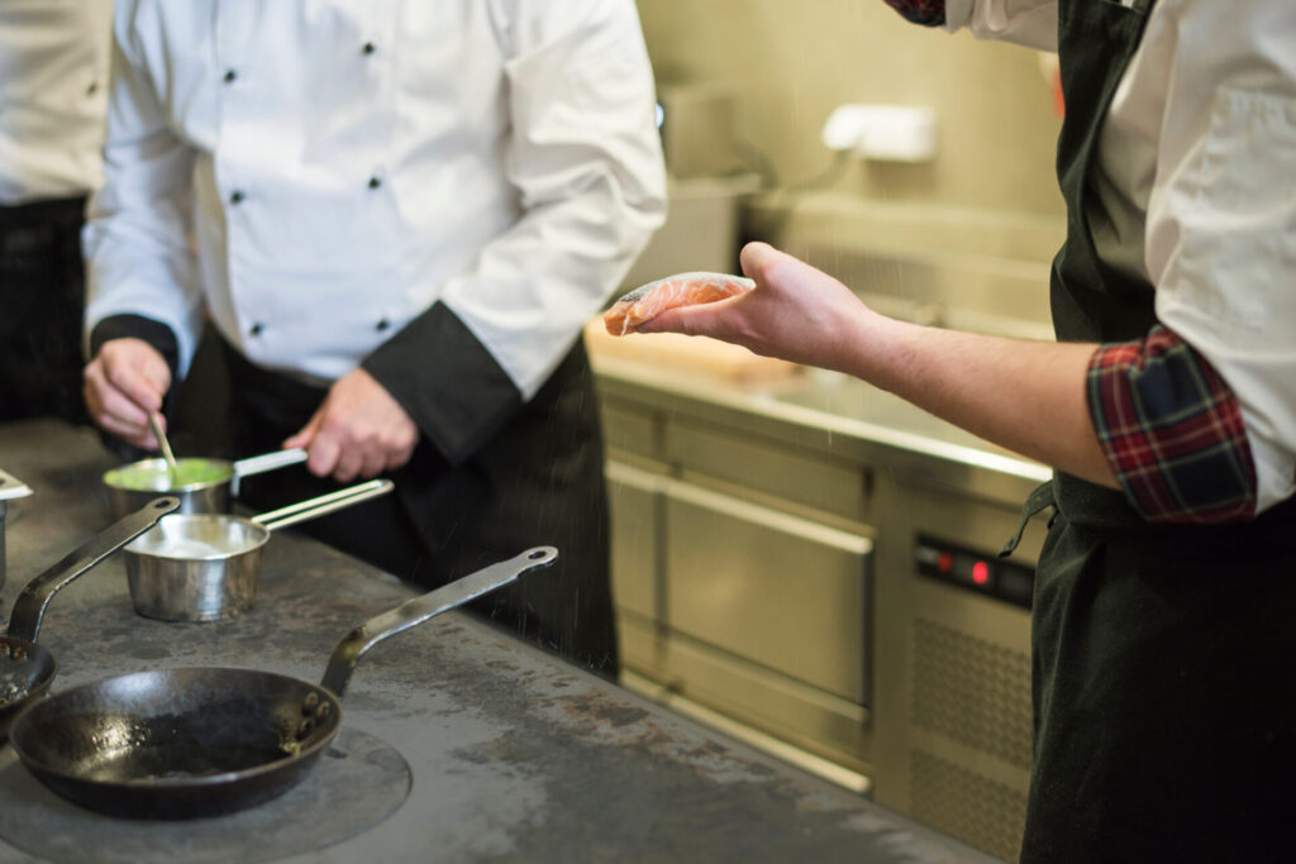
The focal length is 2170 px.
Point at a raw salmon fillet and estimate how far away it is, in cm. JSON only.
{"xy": [670, 299], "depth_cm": 162.4}
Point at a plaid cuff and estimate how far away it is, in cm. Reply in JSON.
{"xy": [1171, 432], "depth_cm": 145.8}
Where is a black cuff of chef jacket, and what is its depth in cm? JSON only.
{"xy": [446, 382], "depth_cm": 213.5}
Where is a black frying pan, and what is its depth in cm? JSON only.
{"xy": [211, 721], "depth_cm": 149.9}
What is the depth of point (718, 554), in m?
2.783
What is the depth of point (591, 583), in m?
2.305
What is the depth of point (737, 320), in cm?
160.7
